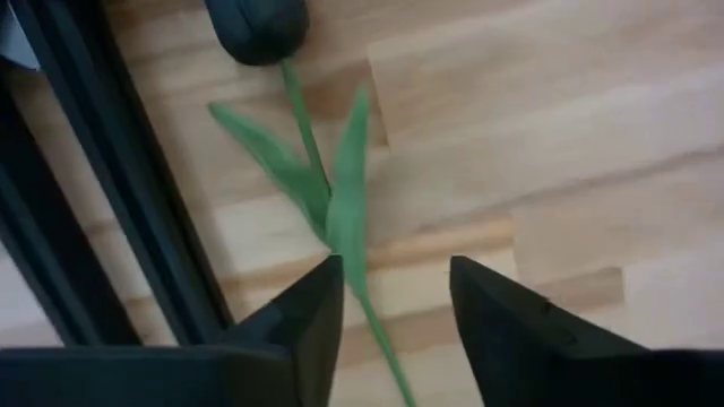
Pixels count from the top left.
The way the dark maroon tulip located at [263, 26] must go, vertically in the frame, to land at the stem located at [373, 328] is down.
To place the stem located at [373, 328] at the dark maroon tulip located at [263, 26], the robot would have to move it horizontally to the left in the image.
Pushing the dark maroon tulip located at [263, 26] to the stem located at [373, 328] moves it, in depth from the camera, farther
